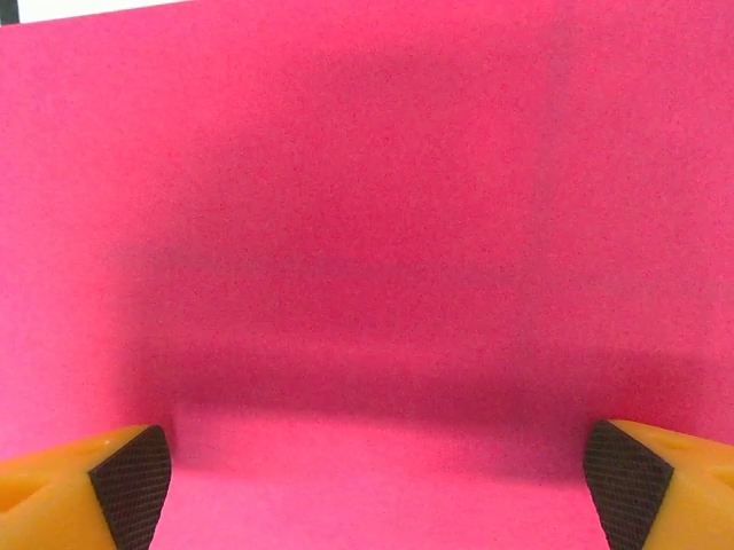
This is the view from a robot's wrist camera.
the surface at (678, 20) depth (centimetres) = 7.7
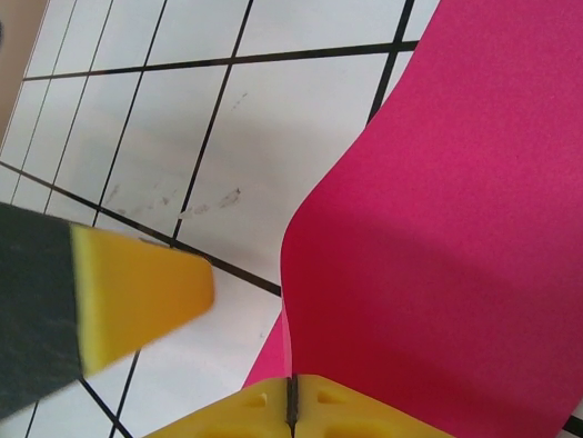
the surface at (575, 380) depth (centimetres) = 10.3
